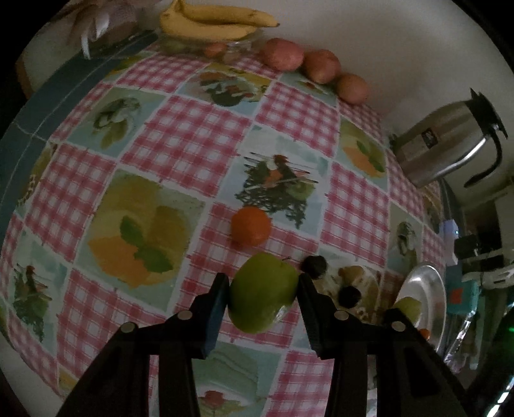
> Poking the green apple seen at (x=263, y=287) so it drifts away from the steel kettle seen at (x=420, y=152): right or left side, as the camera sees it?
Right
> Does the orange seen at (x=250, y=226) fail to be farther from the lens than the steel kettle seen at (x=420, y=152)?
Yes
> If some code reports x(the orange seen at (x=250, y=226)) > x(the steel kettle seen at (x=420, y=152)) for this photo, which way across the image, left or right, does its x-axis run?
Left
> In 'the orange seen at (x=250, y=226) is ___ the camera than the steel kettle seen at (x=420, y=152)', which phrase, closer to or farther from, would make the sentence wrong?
Farther from
